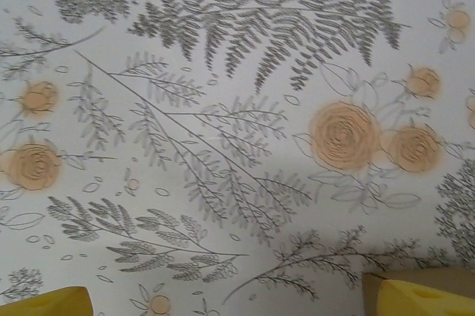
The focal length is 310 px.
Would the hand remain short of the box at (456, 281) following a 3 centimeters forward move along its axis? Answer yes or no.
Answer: Yes.
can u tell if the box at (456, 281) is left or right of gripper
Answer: right
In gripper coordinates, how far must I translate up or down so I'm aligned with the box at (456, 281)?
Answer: Down 4.6 centimeters.
